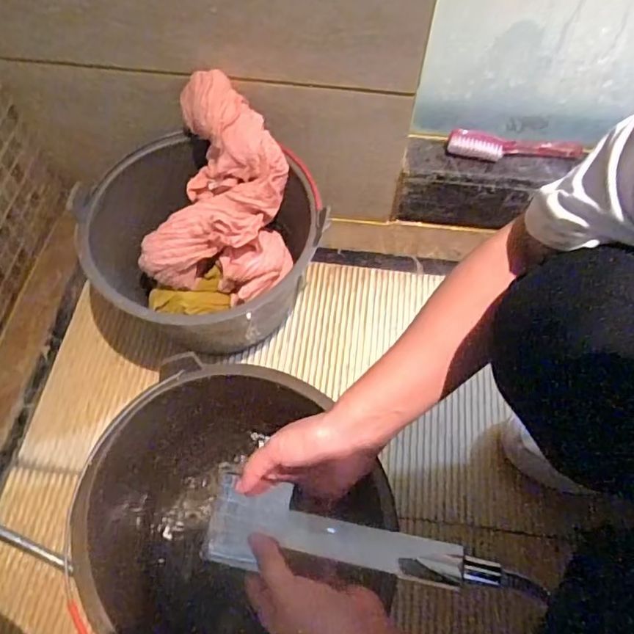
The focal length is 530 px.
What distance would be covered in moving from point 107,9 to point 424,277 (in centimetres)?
52.4

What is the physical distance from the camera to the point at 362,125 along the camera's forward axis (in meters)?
0.71

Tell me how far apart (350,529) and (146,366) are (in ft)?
1.29

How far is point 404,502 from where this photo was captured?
638mm

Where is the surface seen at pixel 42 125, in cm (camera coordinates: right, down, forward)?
(-38.6, -26.9, 75.0)

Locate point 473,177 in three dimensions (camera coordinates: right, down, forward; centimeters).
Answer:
(22.5, -20.0, 76.5)

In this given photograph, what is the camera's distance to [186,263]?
0.67 m

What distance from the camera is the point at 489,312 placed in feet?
1.43

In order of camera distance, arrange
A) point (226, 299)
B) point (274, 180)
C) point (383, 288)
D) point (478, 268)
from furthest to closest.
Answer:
point (383, 288)
point (226, 299)
point (274, 180)
point (478, 268)

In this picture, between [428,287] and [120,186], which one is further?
[428,287]

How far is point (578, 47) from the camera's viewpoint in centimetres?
65.2

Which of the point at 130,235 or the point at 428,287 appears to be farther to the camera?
the point at 428,287

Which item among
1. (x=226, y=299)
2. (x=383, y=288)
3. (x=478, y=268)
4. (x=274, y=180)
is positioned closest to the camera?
(x=478, y=268)

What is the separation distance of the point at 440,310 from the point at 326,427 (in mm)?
141

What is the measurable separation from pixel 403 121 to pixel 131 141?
0.40m

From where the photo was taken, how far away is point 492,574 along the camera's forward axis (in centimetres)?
41.5

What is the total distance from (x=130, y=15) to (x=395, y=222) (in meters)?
0.47

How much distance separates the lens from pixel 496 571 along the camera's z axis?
0.41 m

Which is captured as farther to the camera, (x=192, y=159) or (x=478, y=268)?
(x=192, y=159)

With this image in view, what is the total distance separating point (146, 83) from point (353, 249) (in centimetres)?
37.1

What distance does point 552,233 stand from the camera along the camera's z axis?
37.9 cm

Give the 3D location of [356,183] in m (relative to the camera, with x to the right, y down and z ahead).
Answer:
(0.059, -0.202, 0.803)

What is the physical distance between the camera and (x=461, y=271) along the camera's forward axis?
463 millimetres
